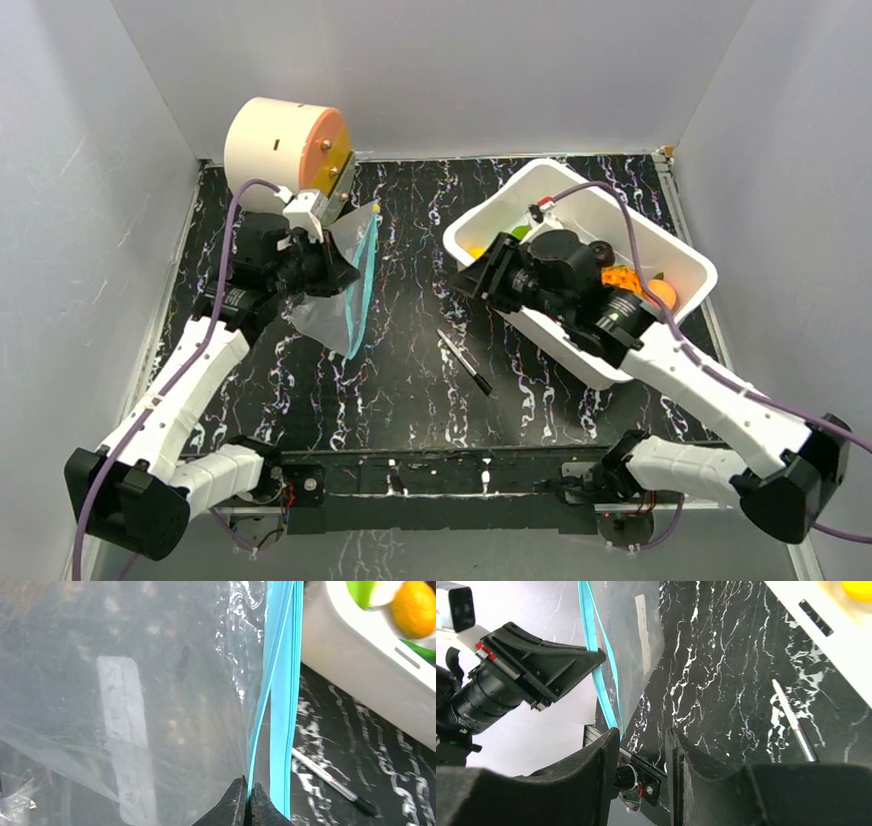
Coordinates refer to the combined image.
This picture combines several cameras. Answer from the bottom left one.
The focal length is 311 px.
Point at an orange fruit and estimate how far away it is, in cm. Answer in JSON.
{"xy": [415, 606], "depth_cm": 44.4}
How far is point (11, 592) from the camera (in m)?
0.297
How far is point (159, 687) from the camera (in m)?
0.342
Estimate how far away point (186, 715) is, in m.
0.350
